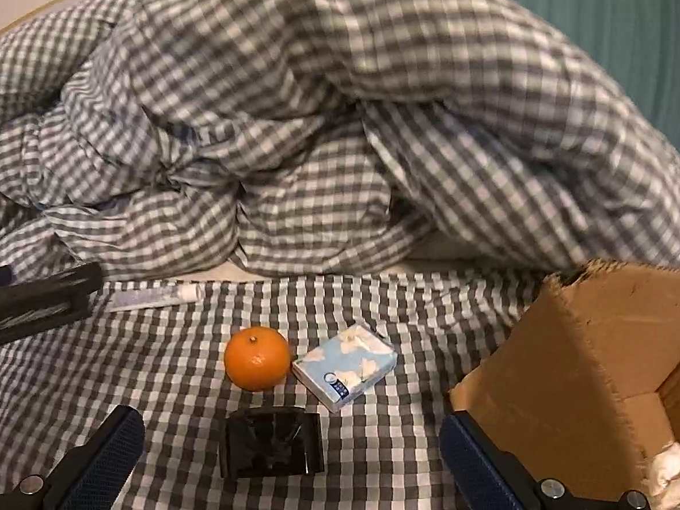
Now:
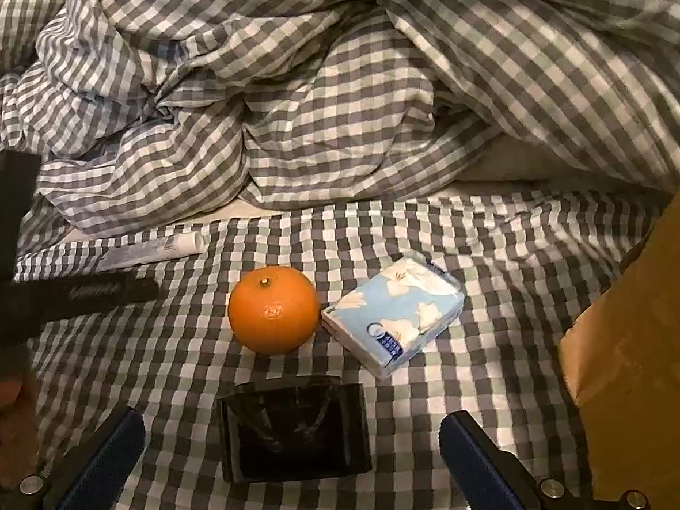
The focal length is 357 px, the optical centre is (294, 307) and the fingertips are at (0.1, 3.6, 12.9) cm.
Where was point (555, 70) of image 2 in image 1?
[483, 190]
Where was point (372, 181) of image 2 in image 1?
[337, 261]
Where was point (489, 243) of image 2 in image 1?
[423, 313]
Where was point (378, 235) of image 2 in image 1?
[338, 304]
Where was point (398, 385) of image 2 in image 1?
[345, 417]
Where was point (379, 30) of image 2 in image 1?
[355, 136]
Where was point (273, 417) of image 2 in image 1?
[258, 434]
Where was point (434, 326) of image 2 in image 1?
[373, 376]
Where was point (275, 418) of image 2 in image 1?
[259, 434]
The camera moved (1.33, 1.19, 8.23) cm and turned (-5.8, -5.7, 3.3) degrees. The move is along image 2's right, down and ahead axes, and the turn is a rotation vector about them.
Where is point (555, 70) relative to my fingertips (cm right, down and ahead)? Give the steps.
Match in image 1: (483, 190)
Lens distortion: too large to triangulate
Estimated depth: about 12.3 cm
Right of the camera: about 14.5 cm
Down from the camera: about -13.1 cm
From the fingertips = (right, down, depth) - fingertips = (14.5, -13.1, 12.3) - (0.1, 3.6, 12.9) = (14.4, -16.7, -0.6) cm
Between the fingers? no
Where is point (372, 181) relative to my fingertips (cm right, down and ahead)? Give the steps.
Match in image 1: (337, 261)
Lens distortion: too large to triangulate
Estimated depth: about 26.2 cm
Right of the camera: about 6.1 cm
Down from the camera: about -9.8 cm
From the fingertips = (right, down, depth) - fingertips = (6.1, -9.8, 26.2) - (0.1, 3.6, 12.9) = (6.0, -13.4, 13.3) cm
Between the fingers? no
